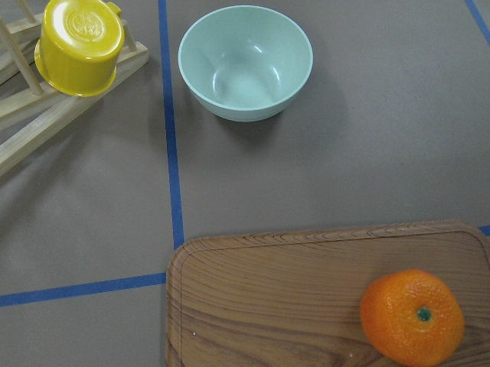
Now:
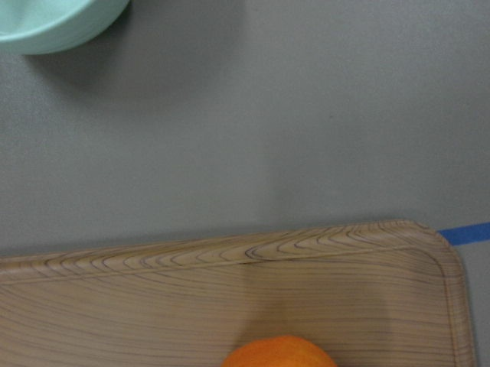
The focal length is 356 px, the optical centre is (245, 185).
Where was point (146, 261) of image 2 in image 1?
[307, 236]
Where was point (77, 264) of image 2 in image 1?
[265, 238]
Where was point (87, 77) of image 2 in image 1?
[258, 138]
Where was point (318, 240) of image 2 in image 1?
[408, 227]
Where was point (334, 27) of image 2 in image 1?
[397, 118]
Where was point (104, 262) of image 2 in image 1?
[281, 237]
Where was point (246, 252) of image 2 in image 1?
[367, 232]
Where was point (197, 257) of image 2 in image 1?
[338, 234]
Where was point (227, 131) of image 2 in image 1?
[343, 169]
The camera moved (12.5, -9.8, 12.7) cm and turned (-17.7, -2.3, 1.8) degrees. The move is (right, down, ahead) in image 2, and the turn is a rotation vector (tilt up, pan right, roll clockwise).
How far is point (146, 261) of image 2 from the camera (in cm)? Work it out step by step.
Match in image 1: (307, 236)
Lens distortion: small
Without the rotation = (307, 236) rotated by (17.7, 2.3, -1.8) degrees = (322, 123)
Disparity in x = 322 − 146 = 176 px
Pixels from centre = 322 − 245 = 77 px
Depth = (focal length × move right − pixels from centre × move ahead) ÷ disparity = (356 × 12.5 − 77 × 12.7) ÷ 176 = (4450 − 977.9) ÷ 176 = 3472.1 ÷ 176 = 19.7 cm
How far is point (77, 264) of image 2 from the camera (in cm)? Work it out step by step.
Match in image 1: (265, 238)
Lens distortion: small
Without the rotation = (265, 238) rotated by (17.7, 2.3, -1.8) degrees = (279, 126)
Disparity in x = 279 − 77 = 202 px
Pixels from centre = 279 − 245 = 34 px
Depth = (focal length × move right − pixels from centre × move ahead) ÷ disparity = (356 × 12.5 − 34 × 12.7) ÷ 202 = (4450 − 431.8) ÷ 202 = 4018.2 ÷ 202 = 19.9 cm
